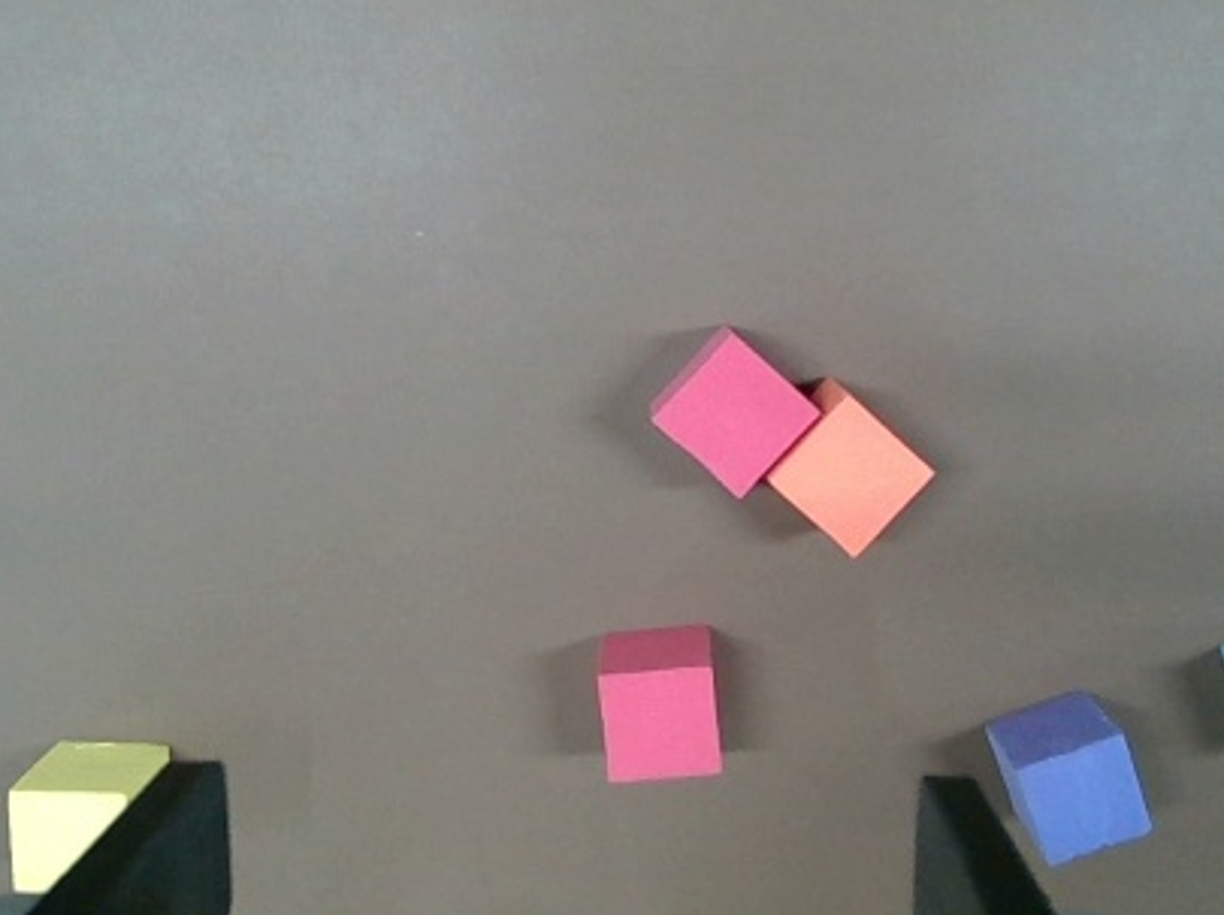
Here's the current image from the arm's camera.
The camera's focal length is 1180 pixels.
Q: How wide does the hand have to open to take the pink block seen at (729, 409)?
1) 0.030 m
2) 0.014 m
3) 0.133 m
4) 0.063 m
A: 4) 0.063 m
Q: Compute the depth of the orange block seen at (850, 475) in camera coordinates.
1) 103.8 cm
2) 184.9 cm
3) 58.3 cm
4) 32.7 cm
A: 3) 58.3 cm
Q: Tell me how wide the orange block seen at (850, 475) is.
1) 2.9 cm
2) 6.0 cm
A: 2) 6.0 cm
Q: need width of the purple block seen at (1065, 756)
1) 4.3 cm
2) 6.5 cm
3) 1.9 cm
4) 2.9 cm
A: 2) 6.5 cm
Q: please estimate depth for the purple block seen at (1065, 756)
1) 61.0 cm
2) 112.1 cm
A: 1) 61.0 cm
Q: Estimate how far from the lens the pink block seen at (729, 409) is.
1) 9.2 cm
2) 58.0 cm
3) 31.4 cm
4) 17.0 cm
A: 2) 58.0 cm
